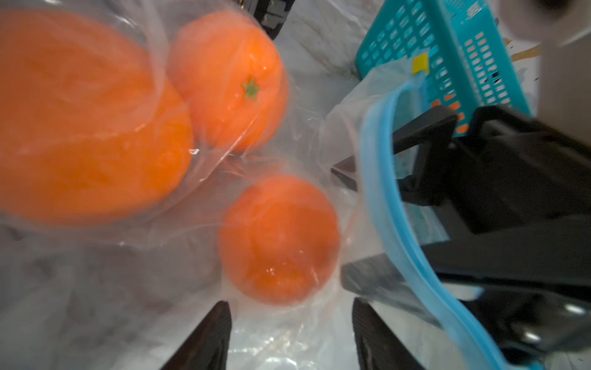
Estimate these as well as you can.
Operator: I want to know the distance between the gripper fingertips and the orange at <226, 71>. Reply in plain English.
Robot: Straight-line range from the fingertips to the orange at <226, 71>: 11.5 cm.
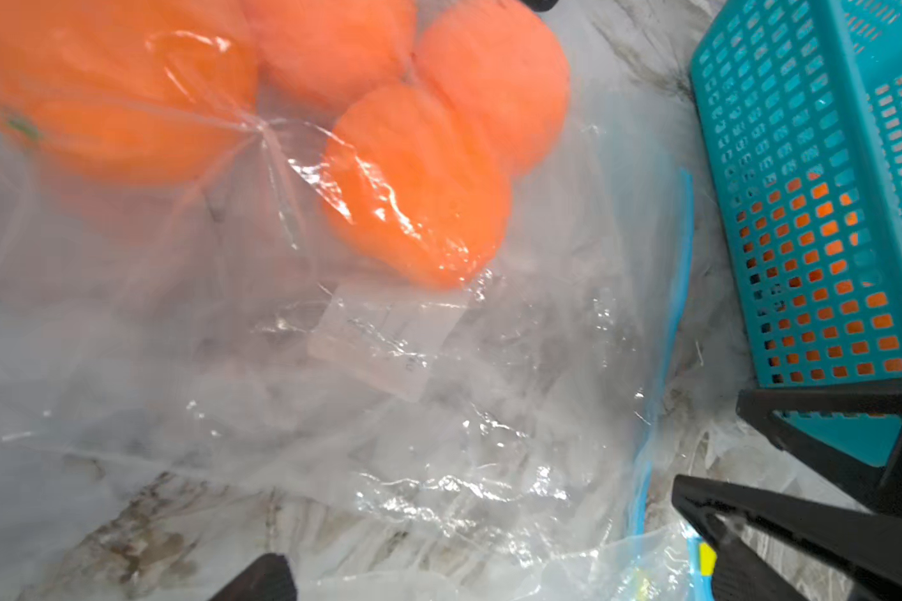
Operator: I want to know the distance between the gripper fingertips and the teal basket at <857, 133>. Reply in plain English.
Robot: Straight-line range from the fingertips to the teal basket: 26.6 cm.
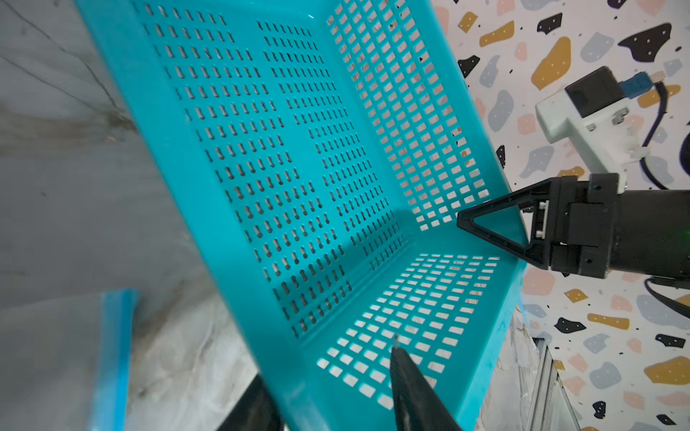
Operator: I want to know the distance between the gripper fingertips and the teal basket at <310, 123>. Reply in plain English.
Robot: Straight-line range from the fingertips to the teal basket: 19.1 cm.
